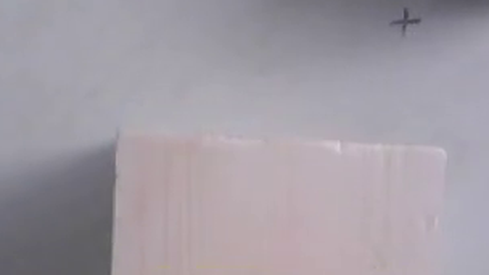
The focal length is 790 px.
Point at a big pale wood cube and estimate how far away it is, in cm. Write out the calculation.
Pixel: (290, 213)
Edge pixels: (114, 218), (440, 223)
Apparent span = √((440 - 114)² + (223 - 218)²) = 326 px
Physical span ≈ 7.9 cm
Distance = focal length · physical span / apparent span = 790 · 7.9 / 326 = 19.1 cm
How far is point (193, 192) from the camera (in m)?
0.186
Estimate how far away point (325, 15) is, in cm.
26.4
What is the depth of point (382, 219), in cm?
19.2
